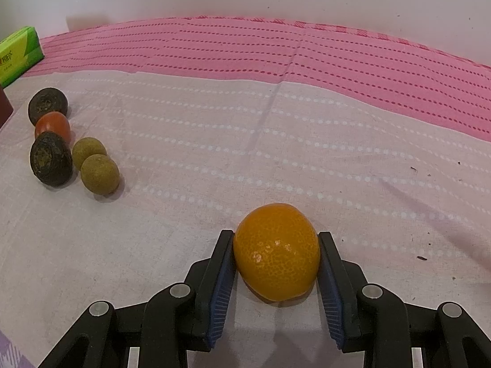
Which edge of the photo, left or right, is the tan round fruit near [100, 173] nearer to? Left.
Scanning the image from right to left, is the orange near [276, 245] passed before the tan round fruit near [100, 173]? Yes.
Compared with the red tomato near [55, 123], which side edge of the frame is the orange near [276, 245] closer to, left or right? Right.
